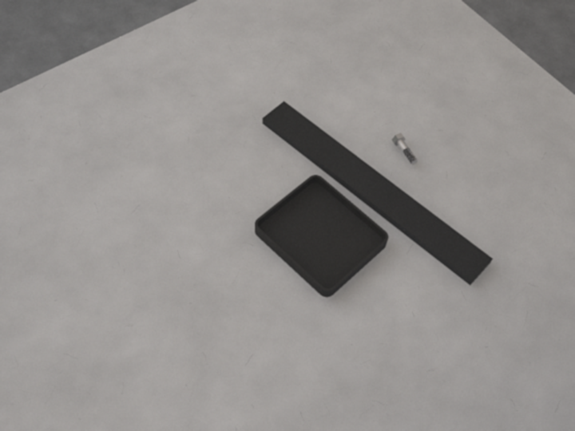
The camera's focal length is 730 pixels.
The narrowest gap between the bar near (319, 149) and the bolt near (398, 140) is 4 cm.
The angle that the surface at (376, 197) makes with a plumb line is 90 degrees.
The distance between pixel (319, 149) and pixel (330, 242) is 11 cm.
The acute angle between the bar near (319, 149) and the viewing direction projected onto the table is 51 degrees.
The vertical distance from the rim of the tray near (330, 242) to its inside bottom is 1 cm.
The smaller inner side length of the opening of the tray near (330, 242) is 9 cm.
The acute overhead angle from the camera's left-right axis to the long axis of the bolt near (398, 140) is 64 degrees.
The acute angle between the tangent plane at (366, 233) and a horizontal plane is 0 degrees.
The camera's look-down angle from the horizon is 59 degrees.
